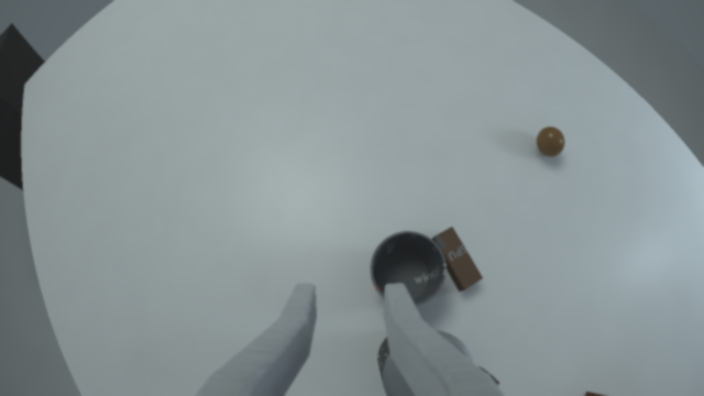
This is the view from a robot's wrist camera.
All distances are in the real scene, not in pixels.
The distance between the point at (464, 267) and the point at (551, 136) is 0.21 meters.
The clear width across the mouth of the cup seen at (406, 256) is 0.07 meters.
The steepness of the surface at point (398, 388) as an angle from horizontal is 0 degrees.
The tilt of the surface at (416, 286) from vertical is 90 degrees.
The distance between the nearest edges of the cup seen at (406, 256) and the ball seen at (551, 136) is 0.22 meters.
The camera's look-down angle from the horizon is 67 degrees.
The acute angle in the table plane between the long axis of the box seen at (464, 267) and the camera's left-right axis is 63 degrees.
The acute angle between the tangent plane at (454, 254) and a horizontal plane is 0 degrees.
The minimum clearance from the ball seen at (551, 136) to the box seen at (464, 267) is 0.18 meters.
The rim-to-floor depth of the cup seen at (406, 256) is 0.05 meters.
